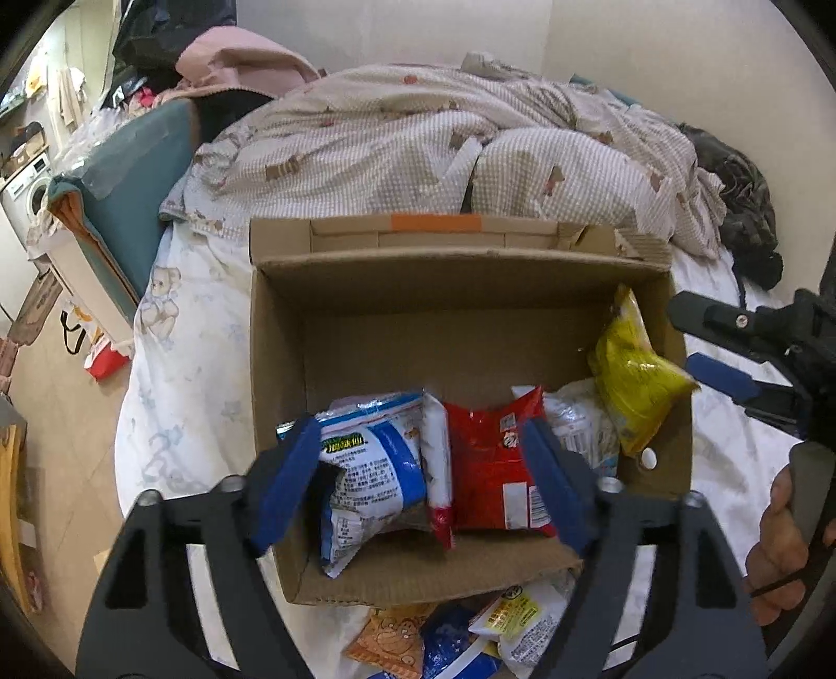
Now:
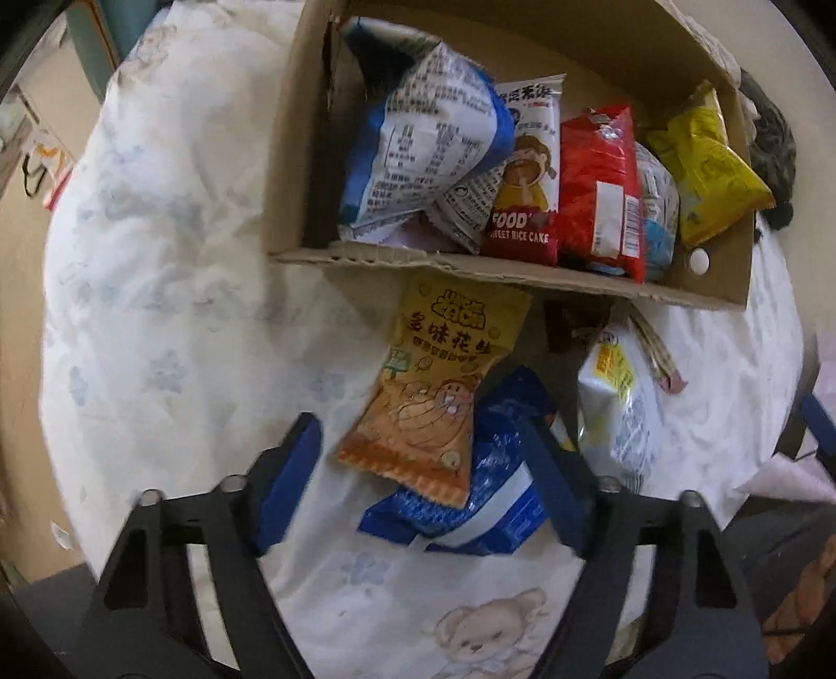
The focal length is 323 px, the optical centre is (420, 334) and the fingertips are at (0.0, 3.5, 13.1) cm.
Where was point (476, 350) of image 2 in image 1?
[422, 603]
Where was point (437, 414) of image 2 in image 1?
[398, 638]
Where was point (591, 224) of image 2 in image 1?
[502, 514]
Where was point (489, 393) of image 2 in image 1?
[437, 620]
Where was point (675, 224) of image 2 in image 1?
[615, 444]
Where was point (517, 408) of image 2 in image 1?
[450, 631]
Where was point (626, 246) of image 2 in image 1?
[534, 522]
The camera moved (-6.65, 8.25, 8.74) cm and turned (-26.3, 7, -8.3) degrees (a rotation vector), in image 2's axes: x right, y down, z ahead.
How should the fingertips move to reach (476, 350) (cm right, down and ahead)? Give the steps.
Same point in image 1: (422, 603)
Lens distortion: large, but it has little effect on this depth
With the camera's turn undone = (422, 603) rotated by (26.3, -7, 8.3) degrees = (364, 409)
Parallax in x = 364 − 476 = -112 px
Pixels from centre = 364 − 420 = -56 px
Depth = (focal length × move right − pixels from centre × move ahead) ÷ parallax = (323 × (-6.65) − (-56) × 8.74) ÷ (-112) = (-2147.95 − (-489.44)) ÷ (-112) = -1658.51 ÷ (-112) = 14.8 cm
Right of the camera = (x − centre x) × depth ÷ focal length = (476 − 420) × 14.8 ÷ 323 = 2.6 cm
Down from the camera = (y − centre y) × depth ÷ focal length = (350 − 334) × 14.8 ÷ 323 = 0.7 cm
From the fingertips = (right, down, depth) − fingertips = (2.6, 0.7, 14.8) − (0.0, 3.5, 13.1) = (2.6, -2.8, 1.7) cm
Between the fingers? no
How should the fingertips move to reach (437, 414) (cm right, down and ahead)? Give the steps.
Same point in image 1: (398, 638)
Lens distortion: too large to triangulate
Estimated depth ≈ 12.2 cm
Right of the camera = (x − centre x) × depth ÷ focal length = (437 − 420) × 12.2 ÷ 323 = 0.6 cm
Down from the camera = (y − centre y) × depth ÷ focal length = (414 − 334) × 12.2 ÷ 323 = 3.0 cm
From the fingertips = (right, down, depth) − fingertips = (0.6, 3.0, 12.2) − (0.0, 3.5, 13.1) = (0.6, -0.5, -0.9) cm
Between the fingers? yes
